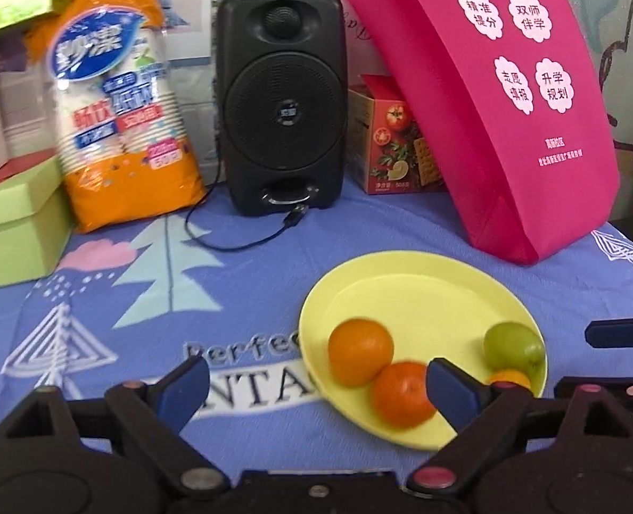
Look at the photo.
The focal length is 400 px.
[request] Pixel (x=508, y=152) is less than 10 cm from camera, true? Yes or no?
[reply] no
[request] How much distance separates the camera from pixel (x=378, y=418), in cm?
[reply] 21.9 cm
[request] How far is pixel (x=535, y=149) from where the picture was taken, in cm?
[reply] 36.6 cm
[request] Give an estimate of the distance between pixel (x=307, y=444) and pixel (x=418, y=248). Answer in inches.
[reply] 8.7 in
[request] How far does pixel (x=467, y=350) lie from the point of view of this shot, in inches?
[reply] 10.8 in
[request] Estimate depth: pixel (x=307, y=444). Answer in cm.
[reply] 21.2 cm
